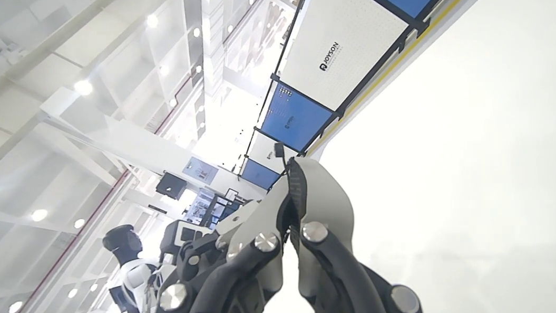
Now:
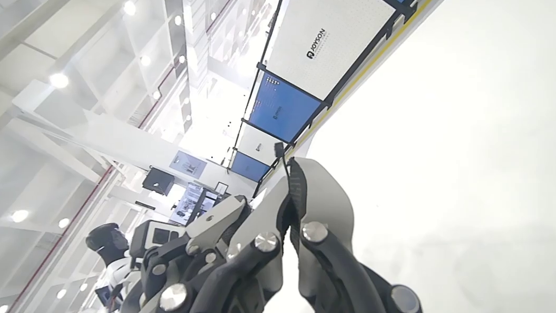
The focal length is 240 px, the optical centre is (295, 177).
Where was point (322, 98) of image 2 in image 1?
[333, 109]
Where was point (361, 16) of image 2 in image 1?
[374, 31]
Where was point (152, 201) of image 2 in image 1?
[163, 205]
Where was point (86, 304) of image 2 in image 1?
[95, 305]
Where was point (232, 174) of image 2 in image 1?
[242, 181]
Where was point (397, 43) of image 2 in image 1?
[409, 57]
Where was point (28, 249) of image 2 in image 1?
[44, 248]
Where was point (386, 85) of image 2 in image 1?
[395, 101]
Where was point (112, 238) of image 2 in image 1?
[127, 239]
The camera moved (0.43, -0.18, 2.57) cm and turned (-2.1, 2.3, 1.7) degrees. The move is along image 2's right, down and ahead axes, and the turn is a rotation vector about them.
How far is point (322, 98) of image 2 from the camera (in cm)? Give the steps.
In image 1: (333, 109)
Lens distortion: small
With the camera's turn undone = (333, 109) rotated by (2.1, -2.3, -1.7) degrees = (321, 99)
Parallax in x = 321 - 322 = -1 px, too small to triangulate
Depth by eye ≈ 328.6 cm
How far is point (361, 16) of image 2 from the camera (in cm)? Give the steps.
In image 1: (374, 31)
Lens distortion: small
With the camera's turn undone = (374, 31) rotated by (2.1, -2.3, -1.7) degrees = (361, 18)
Parallax in y = 18 - 16 = 2 px, too small to triangulate
Depth by eye ≈ 223.2 cm
